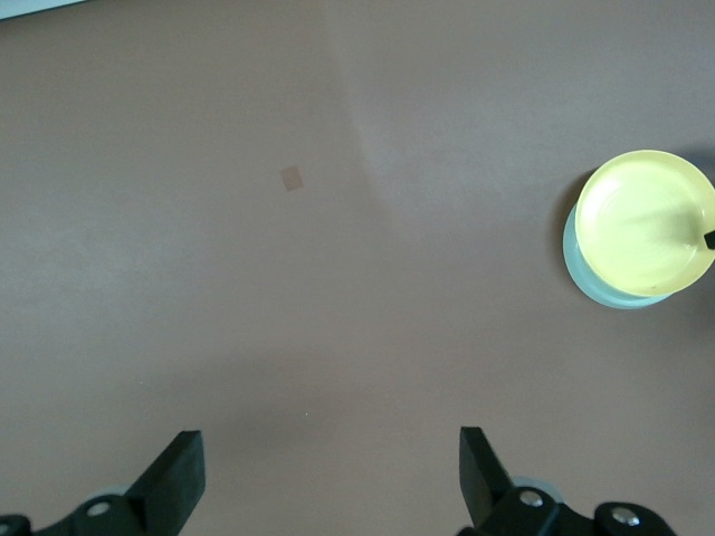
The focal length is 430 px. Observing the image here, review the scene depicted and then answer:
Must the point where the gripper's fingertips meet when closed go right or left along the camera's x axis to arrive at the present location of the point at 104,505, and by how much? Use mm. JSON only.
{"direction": "left", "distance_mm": 52}

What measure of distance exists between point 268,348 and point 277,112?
31.4 cm

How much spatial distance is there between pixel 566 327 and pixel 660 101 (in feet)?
1.065

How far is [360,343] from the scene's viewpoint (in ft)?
1.914

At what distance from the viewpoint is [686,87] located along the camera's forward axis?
567 millimetres

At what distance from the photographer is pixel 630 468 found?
59.3cm

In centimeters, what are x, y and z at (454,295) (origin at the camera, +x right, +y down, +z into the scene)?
(12.5, 3.0, 58.1)

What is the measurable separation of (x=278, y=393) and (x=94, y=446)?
0.266 m

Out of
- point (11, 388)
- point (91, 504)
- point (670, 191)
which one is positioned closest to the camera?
point (91, 504)

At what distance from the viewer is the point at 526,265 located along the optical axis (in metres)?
0.579

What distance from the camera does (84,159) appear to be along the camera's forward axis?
1.868 ft

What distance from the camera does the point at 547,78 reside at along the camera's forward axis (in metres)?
0.566

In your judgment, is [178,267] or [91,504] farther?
[178,267]

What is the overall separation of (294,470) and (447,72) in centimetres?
57.4

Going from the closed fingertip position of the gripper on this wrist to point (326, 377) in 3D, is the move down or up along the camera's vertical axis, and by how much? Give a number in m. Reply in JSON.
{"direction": "down", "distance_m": 0.080}

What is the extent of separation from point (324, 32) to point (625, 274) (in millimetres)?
498

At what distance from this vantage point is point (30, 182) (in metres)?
0.571

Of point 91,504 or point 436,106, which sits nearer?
point 91,504

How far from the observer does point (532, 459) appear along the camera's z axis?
59.2 centimetres

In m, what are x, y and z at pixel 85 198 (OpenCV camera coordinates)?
(-0.367, -0.100, 0.572)

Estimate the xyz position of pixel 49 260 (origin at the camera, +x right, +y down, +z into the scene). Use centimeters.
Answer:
(-41.8, -1.6, 57.6)

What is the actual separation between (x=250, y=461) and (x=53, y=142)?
0.504m

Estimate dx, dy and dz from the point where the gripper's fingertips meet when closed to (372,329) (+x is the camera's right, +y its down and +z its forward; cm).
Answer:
(2.6, 1.4, 41.8)

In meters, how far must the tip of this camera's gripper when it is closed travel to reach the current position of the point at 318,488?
0.492

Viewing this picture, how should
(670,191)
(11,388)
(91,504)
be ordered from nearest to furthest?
(91,504) < (670,191) < (11,388)

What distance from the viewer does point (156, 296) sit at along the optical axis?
579mm

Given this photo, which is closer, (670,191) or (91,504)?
(91,504)
